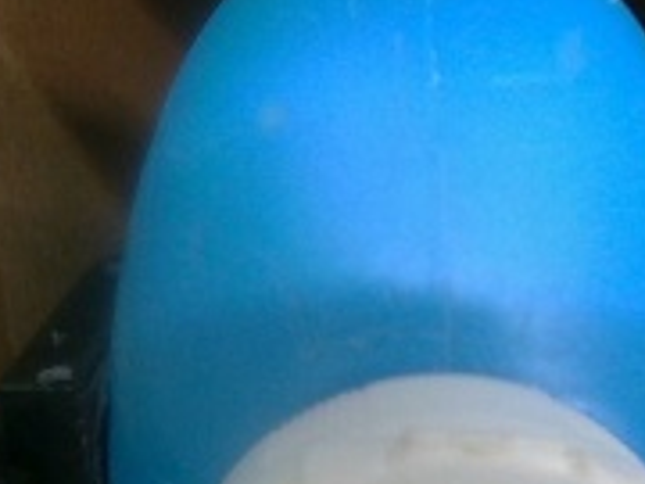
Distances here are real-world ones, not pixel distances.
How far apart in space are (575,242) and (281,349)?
2.9 centimetres

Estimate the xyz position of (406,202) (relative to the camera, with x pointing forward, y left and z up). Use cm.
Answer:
(7.0, -0.8, 0.4)

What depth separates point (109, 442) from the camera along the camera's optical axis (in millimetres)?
76

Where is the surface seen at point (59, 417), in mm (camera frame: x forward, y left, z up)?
(72, 25, -17)

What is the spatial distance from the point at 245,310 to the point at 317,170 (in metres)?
0.014

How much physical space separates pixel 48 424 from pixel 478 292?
1.64 inches

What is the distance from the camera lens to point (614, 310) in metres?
0.072

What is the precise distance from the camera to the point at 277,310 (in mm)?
71

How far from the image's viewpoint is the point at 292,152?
0.072m

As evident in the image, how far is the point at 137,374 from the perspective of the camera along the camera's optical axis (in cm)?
7.6

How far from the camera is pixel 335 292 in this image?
2.75 inches

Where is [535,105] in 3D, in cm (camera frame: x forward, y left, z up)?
(7.3, -2.0, 1.3)

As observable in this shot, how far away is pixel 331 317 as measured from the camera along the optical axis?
0.229ft

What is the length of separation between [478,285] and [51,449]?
0.043 meters

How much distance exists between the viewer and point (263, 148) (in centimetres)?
7.3

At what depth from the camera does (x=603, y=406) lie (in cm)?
7.1
